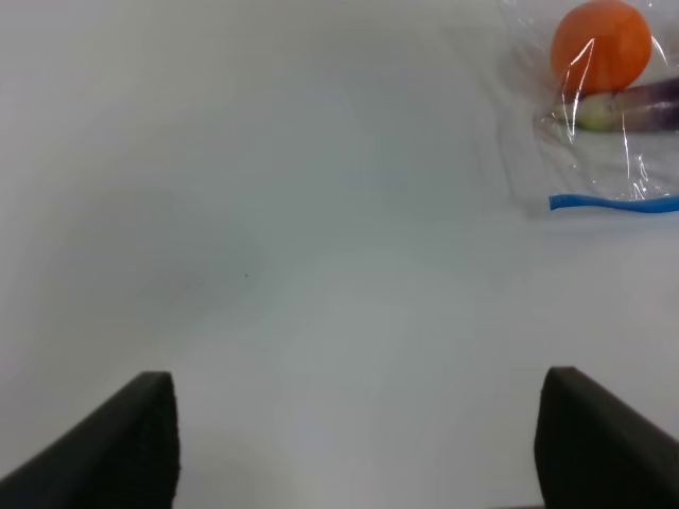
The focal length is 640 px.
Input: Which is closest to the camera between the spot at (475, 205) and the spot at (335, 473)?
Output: the spot at (335, 473)
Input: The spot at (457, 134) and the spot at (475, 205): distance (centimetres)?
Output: about 5.8cm
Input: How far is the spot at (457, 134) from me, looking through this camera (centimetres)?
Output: about 47.0cm
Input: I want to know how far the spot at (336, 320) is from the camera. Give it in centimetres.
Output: about 41.7cm
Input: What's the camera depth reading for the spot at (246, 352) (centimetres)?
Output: about 40.7cm
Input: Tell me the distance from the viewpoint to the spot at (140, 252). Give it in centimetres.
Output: about 42.7cm
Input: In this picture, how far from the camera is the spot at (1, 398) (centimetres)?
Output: about 39.3cm
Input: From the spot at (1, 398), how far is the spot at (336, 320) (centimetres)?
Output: about 20.9cm
